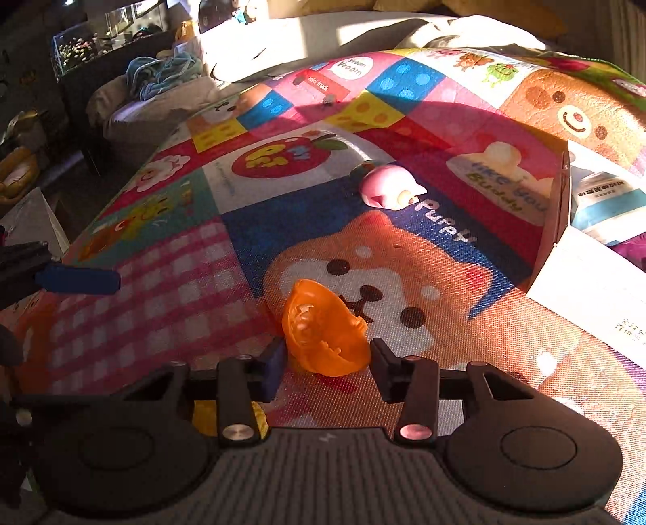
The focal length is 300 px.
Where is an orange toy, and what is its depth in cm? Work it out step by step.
Location: (326, 339)
Opposite edges: (298, 361), (346, 307)
Span in pixels = sqrt((346 - 298)^2 + (361 - 307)^2) = 72 px
True span ≈ 3.4 cm
Depth = focal length * true span / span in pixels = 300 * 3.4 / 72 = 14.2 cm
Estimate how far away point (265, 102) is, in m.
0.532
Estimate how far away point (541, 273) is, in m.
0.165
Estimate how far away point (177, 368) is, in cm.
8.1
